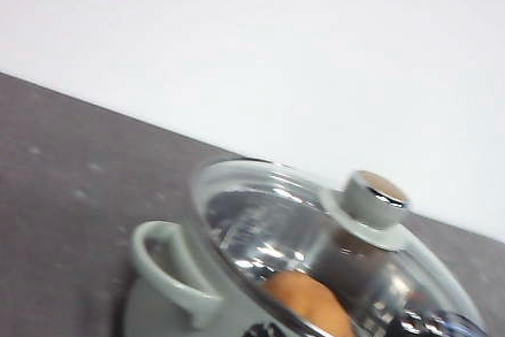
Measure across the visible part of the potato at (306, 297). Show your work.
True size ≈ 7.1 cm
Endpoints: (274, 276), (353, 329)
Size in pixels = sqrt((353 - 274)^2 + (329 - 276)^2) = 95 px
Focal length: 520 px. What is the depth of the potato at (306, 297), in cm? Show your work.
Distance = focal length * true size / size in pixels = 520 * 7.1 / 95 = 38.9 cm
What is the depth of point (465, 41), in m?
0.88
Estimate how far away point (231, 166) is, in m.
0.41
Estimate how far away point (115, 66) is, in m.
0.76
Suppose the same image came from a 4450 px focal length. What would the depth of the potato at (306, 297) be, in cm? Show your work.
Distance = focal length * true size / size in pixels = 4450 * 7.1 / 95 = 332.6 cm
